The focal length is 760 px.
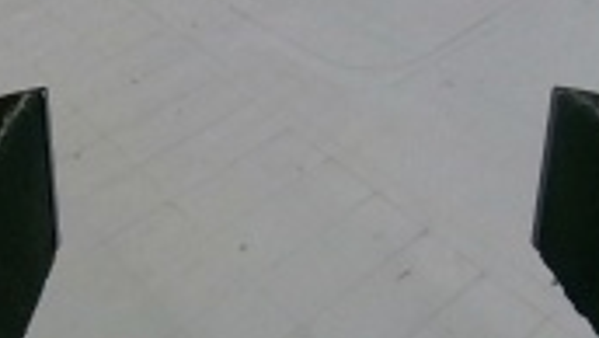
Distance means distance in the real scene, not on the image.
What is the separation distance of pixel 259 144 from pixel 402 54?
0.225ft

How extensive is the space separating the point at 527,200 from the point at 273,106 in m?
0.087

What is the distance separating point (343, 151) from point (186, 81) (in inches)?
2.61

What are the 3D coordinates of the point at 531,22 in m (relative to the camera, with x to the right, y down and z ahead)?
(0.086, -0.055, 0.291)

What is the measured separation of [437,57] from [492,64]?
1.9 cm

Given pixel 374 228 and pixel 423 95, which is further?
pixel 423 95

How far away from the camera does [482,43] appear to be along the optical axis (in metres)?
0.282

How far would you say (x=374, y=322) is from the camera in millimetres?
199

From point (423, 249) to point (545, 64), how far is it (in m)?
0.096

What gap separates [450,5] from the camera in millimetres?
301

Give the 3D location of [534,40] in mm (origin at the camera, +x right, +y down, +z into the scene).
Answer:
(84, -47, 282)

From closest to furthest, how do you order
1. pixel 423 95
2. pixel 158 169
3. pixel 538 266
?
pixel 538 266 < pixel 158 169 < pixel 423 95

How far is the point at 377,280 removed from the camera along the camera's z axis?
8.21 inches

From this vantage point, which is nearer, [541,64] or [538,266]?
[538,266]

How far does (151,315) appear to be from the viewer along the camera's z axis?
7.92 inches

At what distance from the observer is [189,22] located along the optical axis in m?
0.298

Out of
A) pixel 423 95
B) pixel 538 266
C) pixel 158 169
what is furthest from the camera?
pixel 423 95

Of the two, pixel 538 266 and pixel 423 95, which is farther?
pixel 423 95

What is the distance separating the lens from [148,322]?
0.657ft

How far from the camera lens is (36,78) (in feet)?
0.905

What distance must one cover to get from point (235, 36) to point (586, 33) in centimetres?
12.9

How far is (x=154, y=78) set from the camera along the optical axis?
0.896ft

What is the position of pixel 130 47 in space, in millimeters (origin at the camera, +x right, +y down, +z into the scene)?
(-66, -47, 288)
